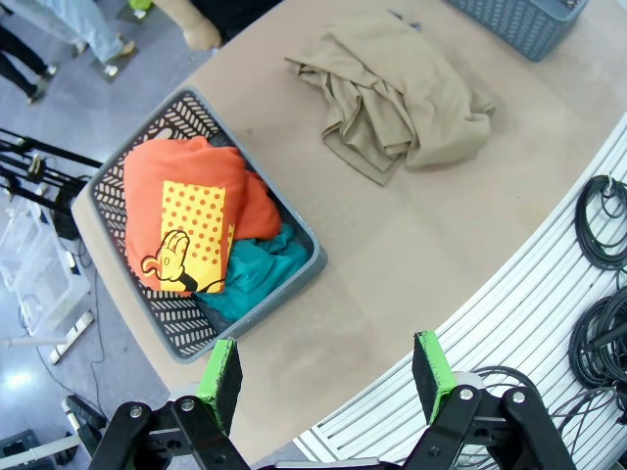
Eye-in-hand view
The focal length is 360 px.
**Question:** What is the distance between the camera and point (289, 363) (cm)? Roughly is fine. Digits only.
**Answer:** 48

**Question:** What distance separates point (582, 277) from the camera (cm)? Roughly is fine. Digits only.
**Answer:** 53

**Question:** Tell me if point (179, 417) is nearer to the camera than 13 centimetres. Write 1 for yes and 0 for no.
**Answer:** 1

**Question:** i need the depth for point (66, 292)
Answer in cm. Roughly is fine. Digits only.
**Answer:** 147

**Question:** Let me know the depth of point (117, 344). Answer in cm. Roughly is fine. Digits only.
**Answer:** 151

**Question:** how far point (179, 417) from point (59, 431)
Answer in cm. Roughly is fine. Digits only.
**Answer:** 238

